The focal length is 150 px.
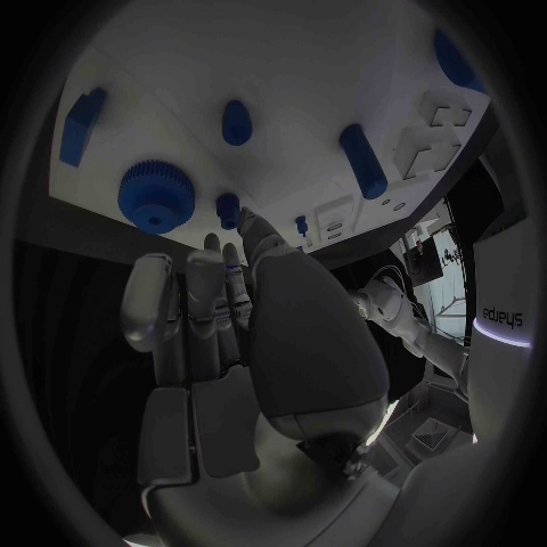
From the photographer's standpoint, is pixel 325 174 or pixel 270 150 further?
pixel 325 174

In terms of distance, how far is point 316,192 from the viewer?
148 millimetres

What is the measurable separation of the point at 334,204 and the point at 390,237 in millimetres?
374

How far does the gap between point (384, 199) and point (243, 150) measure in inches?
7.73

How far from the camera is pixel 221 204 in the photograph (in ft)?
0.412

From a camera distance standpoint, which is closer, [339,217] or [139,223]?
[139,223]

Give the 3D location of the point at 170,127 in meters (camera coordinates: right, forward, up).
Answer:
(-0.055, 0.060, 0.065)

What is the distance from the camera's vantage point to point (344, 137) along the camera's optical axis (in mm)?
74

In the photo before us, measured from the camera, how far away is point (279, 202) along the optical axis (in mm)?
152

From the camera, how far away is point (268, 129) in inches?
2.69

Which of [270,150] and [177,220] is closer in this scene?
[270,150]

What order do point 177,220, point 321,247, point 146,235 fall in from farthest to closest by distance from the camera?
point 321,247, point 146,235, point 177,220

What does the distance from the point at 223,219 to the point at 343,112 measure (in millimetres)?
111

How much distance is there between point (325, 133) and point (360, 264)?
131.4 cm

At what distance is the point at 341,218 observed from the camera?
19.6 cm

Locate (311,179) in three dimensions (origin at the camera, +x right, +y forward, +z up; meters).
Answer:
(0.034, 0.111, 0.060)

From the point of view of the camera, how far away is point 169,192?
0.085 m

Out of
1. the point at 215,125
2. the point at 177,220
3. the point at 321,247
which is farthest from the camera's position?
the point at 321,247

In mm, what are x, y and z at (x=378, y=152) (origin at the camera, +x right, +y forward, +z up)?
(101, 103, 89)

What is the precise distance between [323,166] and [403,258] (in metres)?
1.656

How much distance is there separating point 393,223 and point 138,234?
476 mm

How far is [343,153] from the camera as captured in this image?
0.293 feet

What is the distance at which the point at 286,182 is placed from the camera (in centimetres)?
11.1
